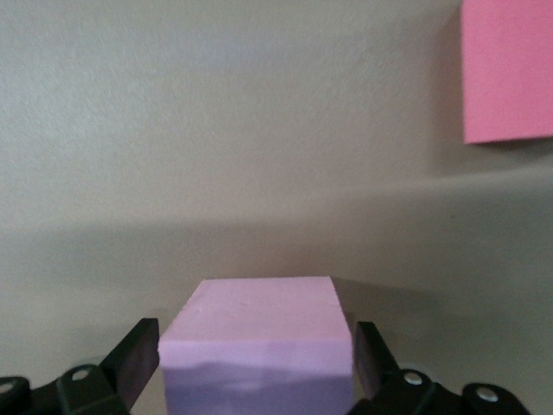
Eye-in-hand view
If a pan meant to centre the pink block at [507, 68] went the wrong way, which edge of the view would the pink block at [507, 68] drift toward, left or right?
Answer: right
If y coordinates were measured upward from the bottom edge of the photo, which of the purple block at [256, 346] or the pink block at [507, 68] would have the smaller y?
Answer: the purple block
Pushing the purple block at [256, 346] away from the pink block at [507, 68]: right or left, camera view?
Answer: left
